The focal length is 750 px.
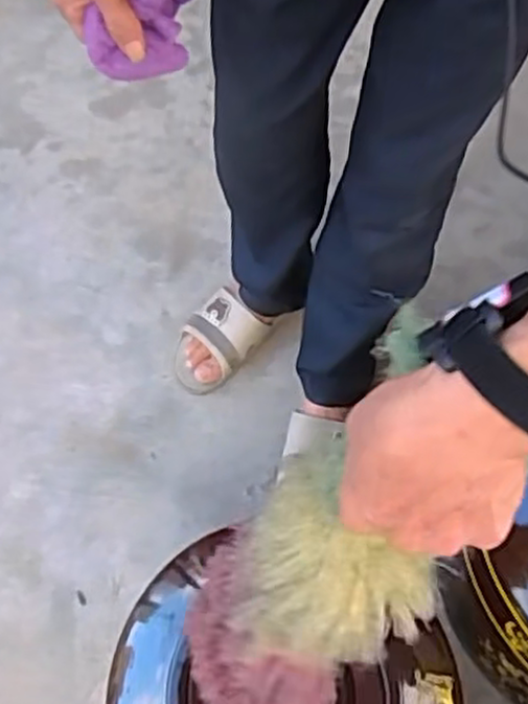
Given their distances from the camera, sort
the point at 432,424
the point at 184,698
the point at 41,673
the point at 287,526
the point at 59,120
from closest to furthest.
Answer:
the point at 432,424, the point at 287,526, the point at 184,698, the point at 41,673, the point at 59,120

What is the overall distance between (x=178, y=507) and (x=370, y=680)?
45.0 centimetres

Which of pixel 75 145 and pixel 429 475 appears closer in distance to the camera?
pixel 429 475

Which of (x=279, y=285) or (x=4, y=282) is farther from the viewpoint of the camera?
(x=4, y=282)

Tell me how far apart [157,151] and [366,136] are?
0.641 m

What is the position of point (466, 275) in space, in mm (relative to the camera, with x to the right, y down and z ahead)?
(320, -122, 1195)

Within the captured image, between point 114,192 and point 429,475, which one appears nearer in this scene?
point 429,475

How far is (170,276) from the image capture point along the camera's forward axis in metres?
1.174

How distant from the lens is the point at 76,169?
1251 millimetres

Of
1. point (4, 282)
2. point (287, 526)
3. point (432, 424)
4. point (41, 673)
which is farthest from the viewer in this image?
point (4, 282)

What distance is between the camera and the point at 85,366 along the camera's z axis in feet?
3.619

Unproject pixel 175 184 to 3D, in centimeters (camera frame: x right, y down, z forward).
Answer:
(-15.1, -28.4, 125.3)

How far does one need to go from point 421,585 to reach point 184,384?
2.027ft

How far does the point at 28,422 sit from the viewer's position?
105.0 centimetres

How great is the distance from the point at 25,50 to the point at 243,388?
32.26 inches

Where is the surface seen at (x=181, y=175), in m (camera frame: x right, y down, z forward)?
(-0.141, -0.302, 1.259)

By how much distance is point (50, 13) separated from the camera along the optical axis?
1.415m

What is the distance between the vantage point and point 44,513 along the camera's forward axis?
1020mm

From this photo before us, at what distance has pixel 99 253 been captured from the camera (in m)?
1.182

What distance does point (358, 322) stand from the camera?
2.933 ft

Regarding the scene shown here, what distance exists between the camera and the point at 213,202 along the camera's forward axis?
122.2 cm

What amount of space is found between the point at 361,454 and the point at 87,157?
1031 mm

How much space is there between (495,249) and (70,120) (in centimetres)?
76.4
